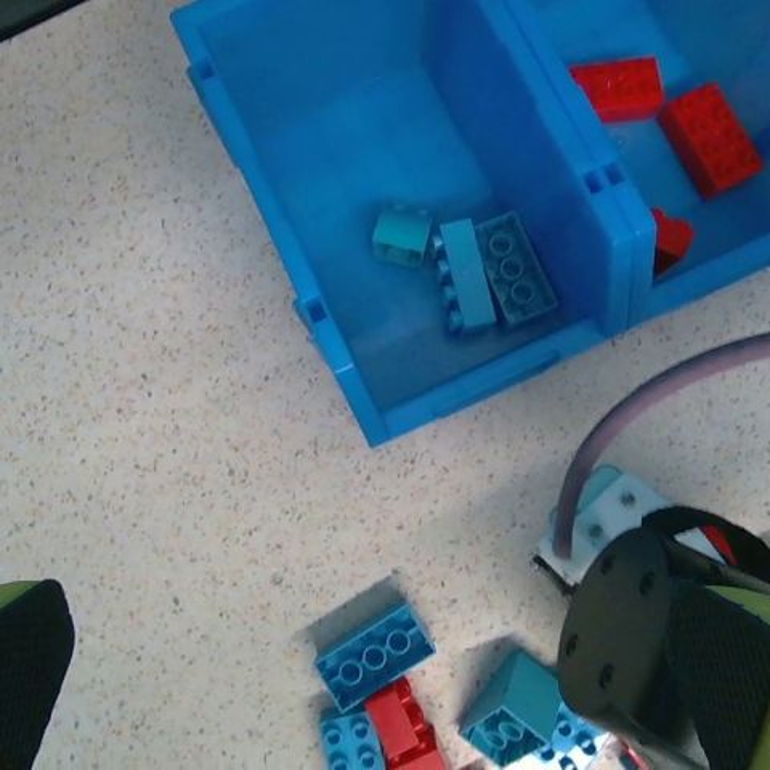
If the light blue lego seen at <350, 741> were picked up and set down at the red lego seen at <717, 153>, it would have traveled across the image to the right.
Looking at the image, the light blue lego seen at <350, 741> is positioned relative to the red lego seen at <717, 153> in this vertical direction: down.
